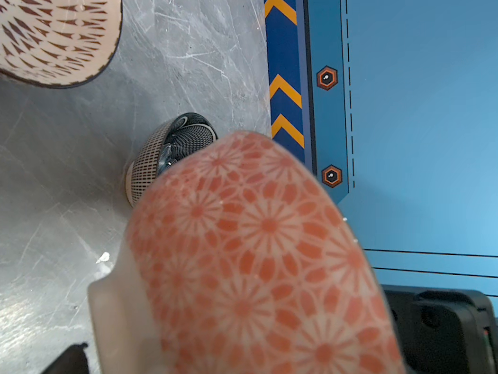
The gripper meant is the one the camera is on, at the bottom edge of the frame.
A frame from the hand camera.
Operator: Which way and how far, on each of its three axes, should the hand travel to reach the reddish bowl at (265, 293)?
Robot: 0.007 m right, 0.041 m up, 0.015 m back
